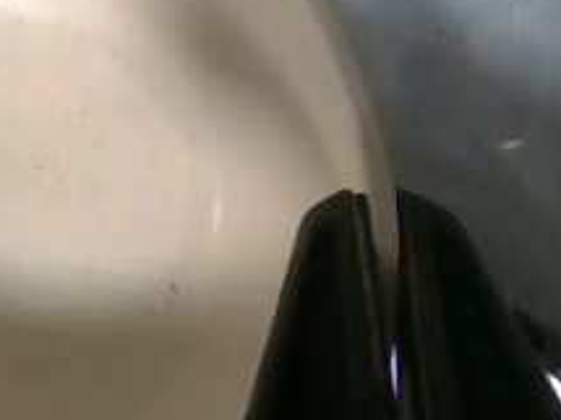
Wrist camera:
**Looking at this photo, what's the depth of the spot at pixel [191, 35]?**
15.5 centimeters

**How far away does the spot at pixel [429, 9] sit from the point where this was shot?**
61.9 centimeters

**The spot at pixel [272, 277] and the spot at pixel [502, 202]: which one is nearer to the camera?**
the spot at pixel [272, 277]

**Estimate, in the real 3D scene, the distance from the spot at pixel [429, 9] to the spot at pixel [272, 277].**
50.0 centimeters

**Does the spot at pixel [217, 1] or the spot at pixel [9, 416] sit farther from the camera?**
the spot at pixel [9, 416]

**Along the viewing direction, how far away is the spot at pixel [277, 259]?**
15.7 centimeters

